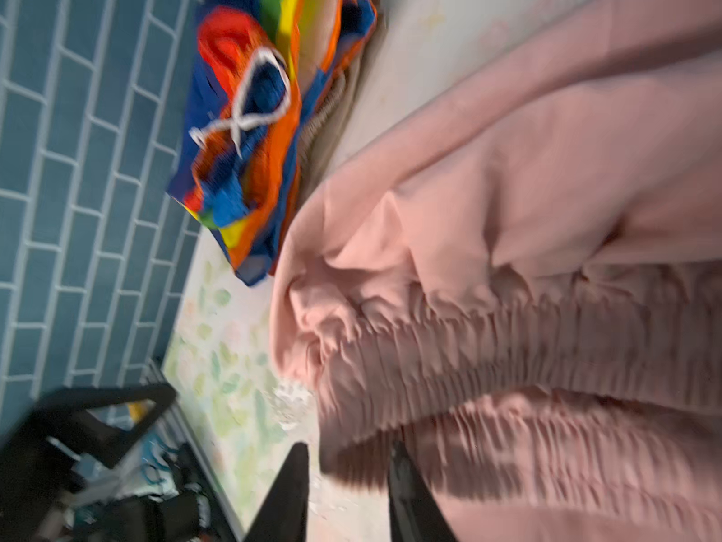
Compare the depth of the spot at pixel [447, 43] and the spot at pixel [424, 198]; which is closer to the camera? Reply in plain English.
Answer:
For the spot at pixel [447, 43] versus the spot at pixel [424, 198], closer to the camera is the spot at pixel [424, 198].
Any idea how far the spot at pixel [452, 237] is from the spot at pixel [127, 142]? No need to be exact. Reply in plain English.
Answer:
The segment joining the spot at pixel [452, 237] and the spot at pixel [127, 142] has a length of 534 mm.
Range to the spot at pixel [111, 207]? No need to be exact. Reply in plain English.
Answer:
Seen from the camera, the spot at pixel [111, 207] lies at a depth of 463 mm.
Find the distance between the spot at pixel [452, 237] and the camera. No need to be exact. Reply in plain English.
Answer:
The range from the camera to the spot at pixel [452, 237] is 137 mm.
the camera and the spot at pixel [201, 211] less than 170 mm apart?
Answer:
no
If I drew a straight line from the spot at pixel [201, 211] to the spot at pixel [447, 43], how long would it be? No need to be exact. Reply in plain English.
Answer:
The distance of the spot at pixel [201, 211] from the spot at pixel [447, 43] is about 304 mm.
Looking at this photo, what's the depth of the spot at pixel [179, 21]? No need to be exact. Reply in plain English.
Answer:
Looking through the camera, the spot at pixel [179, 21] is about 441 mm away.
